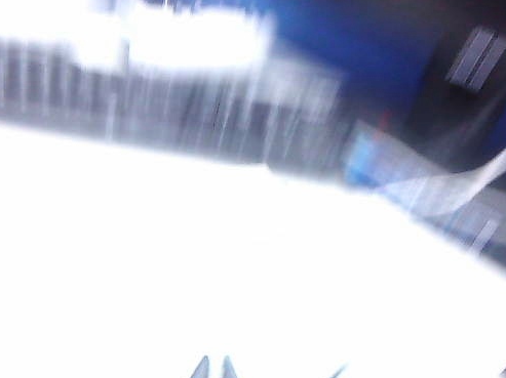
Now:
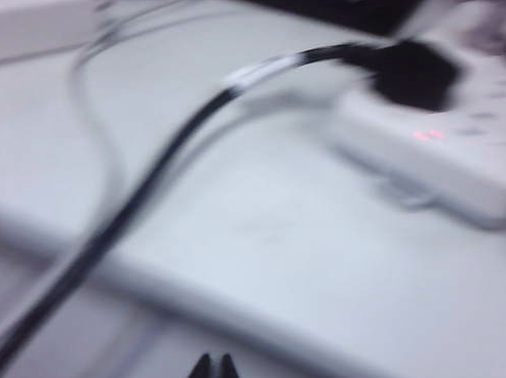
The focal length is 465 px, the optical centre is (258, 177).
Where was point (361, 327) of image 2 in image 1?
out of view
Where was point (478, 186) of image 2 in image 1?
out of view
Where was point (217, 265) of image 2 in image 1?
out of view
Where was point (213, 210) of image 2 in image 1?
out of view
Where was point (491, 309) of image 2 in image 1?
out of view
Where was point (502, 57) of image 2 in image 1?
out of view
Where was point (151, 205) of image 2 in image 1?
out of view
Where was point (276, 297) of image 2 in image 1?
out of view
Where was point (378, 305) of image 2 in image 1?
out of view
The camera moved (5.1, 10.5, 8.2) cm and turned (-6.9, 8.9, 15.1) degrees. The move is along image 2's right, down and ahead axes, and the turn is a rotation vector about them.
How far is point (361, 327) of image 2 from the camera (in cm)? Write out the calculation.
In image 1: out of view, so can't triangulate
Depth ~ 16.3 cm
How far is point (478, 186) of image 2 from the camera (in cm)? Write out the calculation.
In image 1: out of view, so can't triangulate
Depth ~ 19.2 cm
